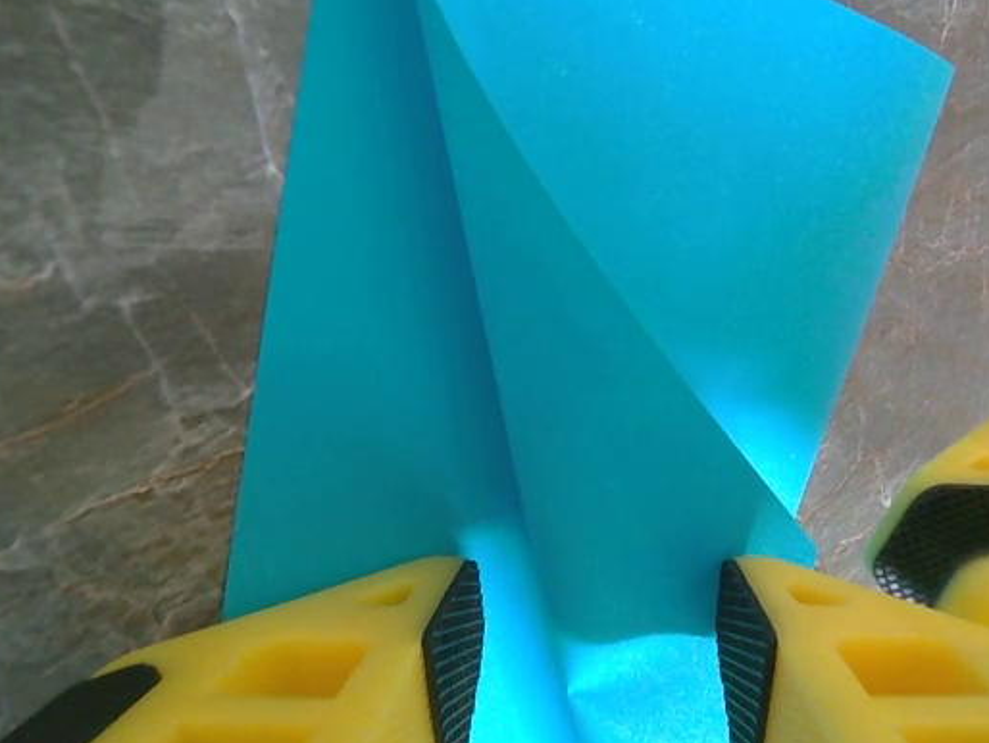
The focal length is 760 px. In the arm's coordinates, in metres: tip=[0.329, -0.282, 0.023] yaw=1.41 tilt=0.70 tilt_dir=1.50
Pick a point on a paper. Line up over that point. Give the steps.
Paper: at (605, 164)
Going straight down, the gripper lands at: (566, 562)
Gap right in the picture ≈ 0.009 m
Gap up in the picture ≈ 0.050 m
Picture right, in the arm's axes = (cos(yaw), sin(yaw)) = (cos(1.41), sin(1.41)) = (0.160, 0.987)
Picture up, in the arm's axes = (-sin(yaw), cos(yaw)) = (-0.987, 0.160)
Move = gap right × picture right + gap up × picture up = 0.009 × (0.160, 0.987) + 0.050 × (-0.987, 0.160) = (-0.048, 0.017) m
Target = tip + move = (0.329, -0.282) + (-0.048, 0.017) = (0.281, -0.265) m
Length of the move = √((-0.048)² + 0.017²) = 0.051 m
Lined up before the move (within 0.02 m)? 0.051 ≥ 0.02, so no
